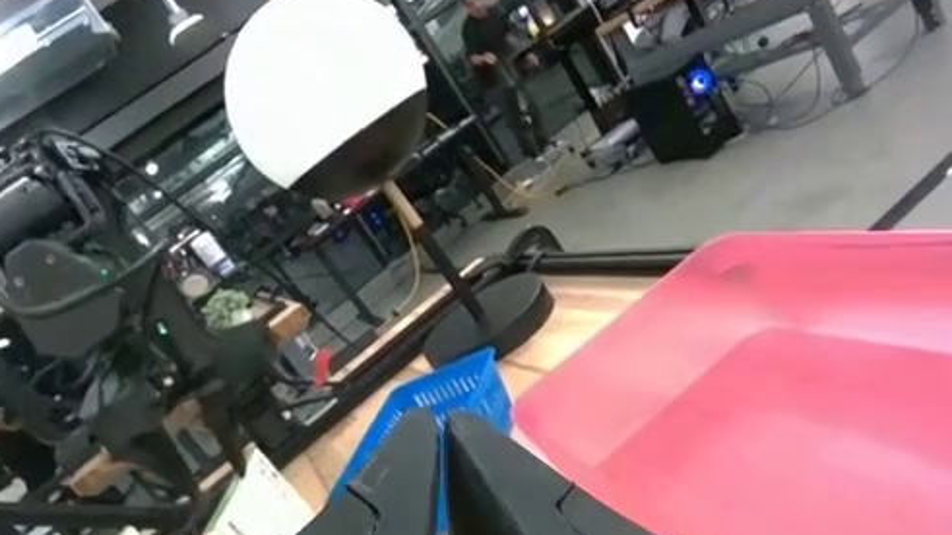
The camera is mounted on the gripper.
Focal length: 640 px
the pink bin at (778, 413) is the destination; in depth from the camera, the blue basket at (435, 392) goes closer
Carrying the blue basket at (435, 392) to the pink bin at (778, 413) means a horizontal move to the right in the frame.
